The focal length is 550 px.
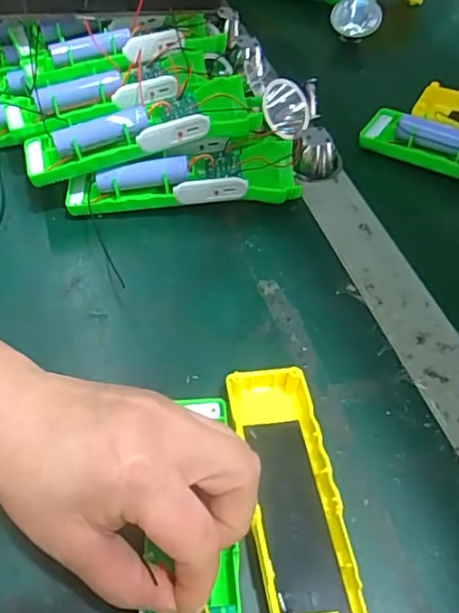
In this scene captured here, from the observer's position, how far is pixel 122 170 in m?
0.386

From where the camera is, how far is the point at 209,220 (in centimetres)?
40.2

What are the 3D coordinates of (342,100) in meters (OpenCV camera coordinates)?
(0.124, -0.234, 0.642)

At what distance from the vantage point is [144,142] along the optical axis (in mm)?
374

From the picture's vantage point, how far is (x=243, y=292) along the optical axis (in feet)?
1.197

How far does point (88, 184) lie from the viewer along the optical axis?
39.5 cm

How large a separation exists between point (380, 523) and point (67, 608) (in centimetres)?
15.5

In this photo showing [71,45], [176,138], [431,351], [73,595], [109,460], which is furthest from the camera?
[71,45]

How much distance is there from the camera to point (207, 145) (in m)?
0.411

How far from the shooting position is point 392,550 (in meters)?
0.277

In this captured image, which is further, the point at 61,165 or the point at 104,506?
the point at 61,165

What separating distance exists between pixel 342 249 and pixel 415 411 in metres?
0.122

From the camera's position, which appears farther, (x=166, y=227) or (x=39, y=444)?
(x=166, y=227)

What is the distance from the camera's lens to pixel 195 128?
0.374 m

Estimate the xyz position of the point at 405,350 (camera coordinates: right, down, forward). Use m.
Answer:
(0.101, 0.026, 0.342)

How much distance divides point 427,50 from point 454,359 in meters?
0.425

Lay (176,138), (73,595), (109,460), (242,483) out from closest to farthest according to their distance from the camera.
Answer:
(109,460) → (242,483) → (73,595) → (176,138)

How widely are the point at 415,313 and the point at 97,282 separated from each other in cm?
20.4

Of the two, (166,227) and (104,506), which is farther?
(166,227)

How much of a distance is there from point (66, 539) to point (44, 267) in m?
0.220

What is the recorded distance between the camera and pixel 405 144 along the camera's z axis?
0.440m

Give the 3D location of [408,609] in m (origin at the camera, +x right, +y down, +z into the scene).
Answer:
(0.078, 0.135, 0.262)

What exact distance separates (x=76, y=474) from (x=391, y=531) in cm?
16.7
